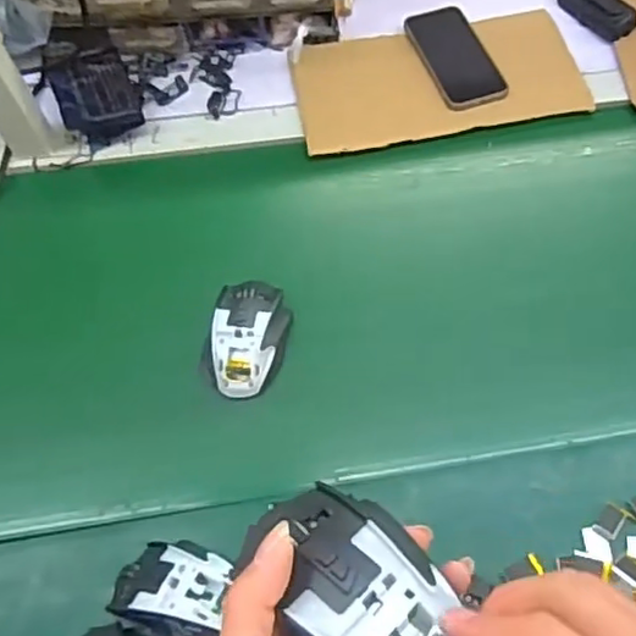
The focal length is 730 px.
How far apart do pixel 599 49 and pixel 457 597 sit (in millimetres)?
779

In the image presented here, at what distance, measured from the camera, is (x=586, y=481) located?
61.9 centimetres

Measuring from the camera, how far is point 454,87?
84.6cm

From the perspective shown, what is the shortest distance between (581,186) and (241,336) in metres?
0.416

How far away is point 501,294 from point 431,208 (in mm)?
126

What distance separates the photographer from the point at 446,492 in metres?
0.624

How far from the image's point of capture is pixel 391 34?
0.916 meters

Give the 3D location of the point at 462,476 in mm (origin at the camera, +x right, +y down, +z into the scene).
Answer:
(131, 140, 630)

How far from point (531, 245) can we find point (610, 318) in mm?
120

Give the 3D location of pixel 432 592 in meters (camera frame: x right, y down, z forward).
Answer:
(0.051, 0.116, 0.303)

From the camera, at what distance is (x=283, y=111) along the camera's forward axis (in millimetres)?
862

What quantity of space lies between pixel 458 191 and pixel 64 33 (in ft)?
1.708

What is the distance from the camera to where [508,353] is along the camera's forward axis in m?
0.807

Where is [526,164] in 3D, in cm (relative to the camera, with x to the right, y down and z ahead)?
(24.2, -17.6, 79.7)

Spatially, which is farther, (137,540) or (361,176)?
(361,176)

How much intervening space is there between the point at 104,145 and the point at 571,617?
2.420 ft

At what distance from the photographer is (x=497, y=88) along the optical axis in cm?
83.8

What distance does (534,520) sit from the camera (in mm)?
610

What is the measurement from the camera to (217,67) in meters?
0.904
